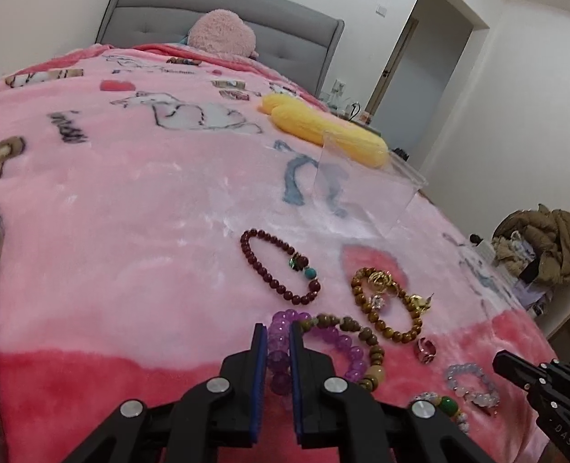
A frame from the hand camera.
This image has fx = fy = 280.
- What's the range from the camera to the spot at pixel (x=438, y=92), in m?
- 3.233 meters
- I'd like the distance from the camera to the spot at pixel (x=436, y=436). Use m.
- 0.049 meters
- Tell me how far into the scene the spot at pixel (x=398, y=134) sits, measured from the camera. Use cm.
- 360.9 centimeters
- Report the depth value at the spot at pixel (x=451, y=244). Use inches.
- 14.5 inches
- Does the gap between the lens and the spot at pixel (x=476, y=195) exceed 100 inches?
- nope
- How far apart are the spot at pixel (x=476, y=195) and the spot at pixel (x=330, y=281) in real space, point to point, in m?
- 2.371 meters
